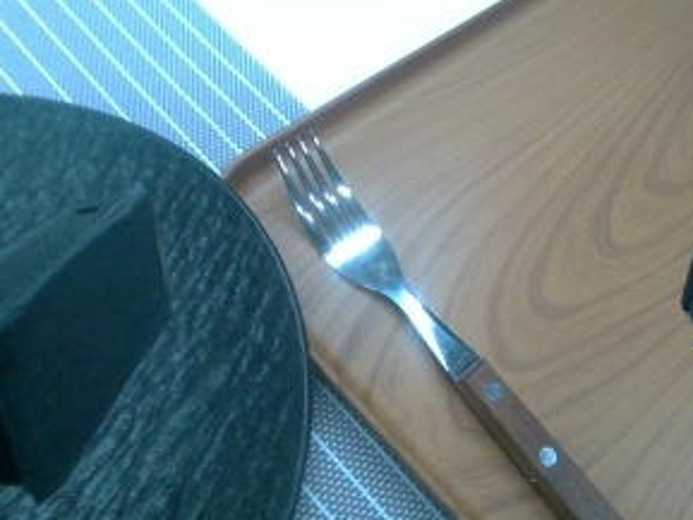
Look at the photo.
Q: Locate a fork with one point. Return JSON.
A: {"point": [389, 274]}
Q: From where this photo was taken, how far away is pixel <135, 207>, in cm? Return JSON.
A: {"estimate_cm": 8.1}
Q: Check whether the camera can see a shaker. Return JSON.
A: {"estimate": false}
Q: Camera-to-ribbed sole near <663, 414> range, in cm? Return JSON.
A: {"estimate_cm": null}
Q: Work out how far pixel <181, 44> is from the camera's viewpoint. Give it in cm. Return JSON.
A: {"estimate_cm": 24.1}
